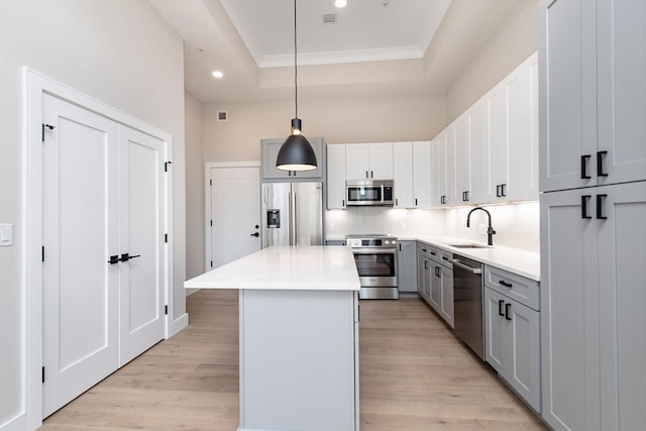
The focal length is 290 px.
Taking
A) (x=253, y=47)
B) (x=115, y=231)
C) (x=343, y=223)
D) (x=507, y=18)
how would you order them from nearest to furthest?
(x=115, y=231) < (x=507, y=18) < (x=253, y=47) < (x=343, y=223)

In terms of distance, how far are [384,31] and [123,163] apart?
139 inches

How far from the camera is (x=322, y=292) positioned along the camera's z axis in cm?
164

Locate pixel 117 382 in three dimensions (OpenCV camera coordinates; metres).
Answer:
(-1.60, 1.30, 2.25)

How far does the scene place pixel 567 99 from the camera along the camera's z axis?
4.76 ft

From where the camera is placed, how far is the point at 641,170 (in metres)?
1.09

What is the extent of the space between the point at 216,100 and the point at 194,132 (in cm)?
71

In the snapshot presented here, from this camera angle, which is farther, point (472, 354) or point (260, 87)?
point (260, 87)

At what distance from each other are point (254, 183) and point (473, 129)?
3544mm

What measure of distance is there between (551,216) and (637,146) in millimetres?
562

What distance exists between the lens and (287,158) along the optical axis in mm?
2482

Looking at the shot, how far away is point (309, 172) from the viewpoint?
443 centimetres

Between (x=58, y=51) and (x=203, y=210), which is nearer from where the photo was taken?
(x=58, y=51)

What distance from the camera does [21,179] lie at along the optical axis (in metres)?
1.72

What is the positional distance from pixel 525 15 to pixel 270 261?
10.7 feet

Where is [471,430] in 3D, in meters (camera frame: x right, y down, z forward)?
(0.88, 1.27, 1.71)

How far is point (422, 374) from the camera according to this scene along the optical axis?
2297 millimetres

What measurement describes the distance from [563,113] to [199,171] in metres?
5.00

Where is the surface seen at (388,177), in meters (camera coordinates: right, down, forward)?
(1.03, -0.61, 4.57)

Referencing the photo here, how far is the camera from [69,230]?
2031 millimetres

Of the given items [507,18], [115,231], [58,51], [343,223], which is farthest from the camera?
[343,223]

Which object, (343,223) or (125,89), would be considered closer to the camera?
(125,89)

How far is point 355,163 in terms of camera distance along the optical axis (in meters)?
4.59
